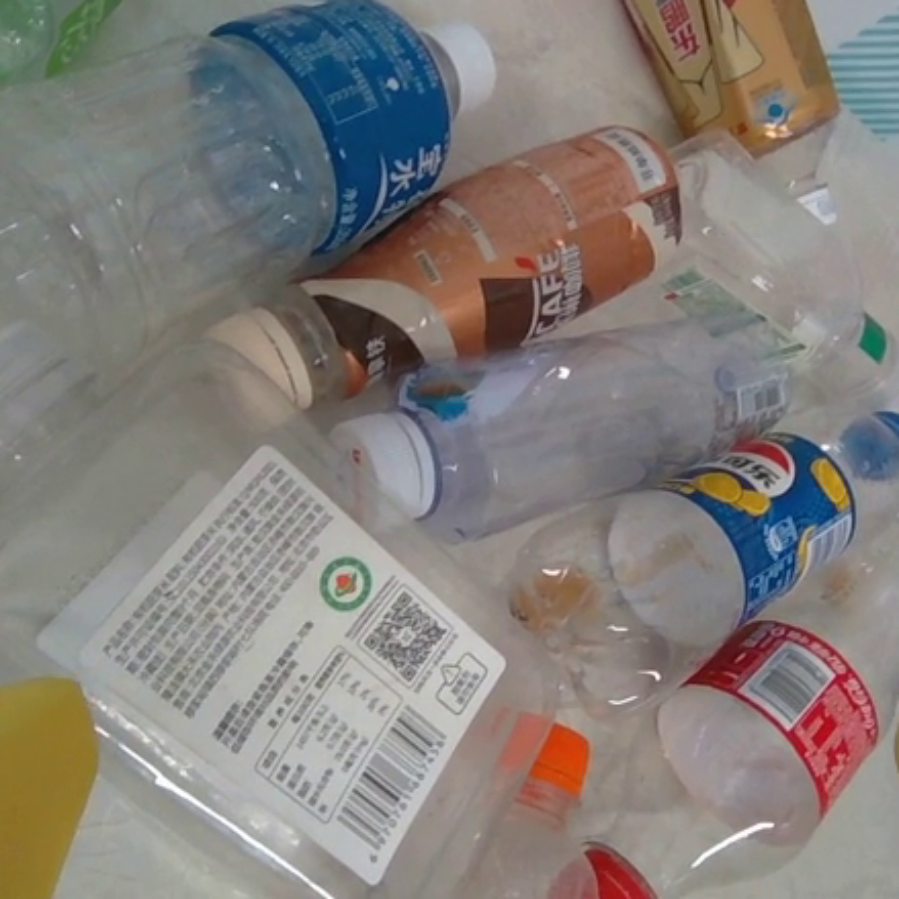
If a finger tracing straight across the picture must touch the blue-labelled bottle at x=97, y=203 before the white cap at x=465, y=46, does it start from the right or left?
left
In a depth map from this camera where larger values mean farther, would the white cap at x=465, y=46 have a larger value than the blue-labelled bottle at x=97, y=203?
yes
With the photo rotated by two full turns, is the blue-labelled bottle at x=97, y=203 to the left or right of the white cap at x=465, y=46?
left
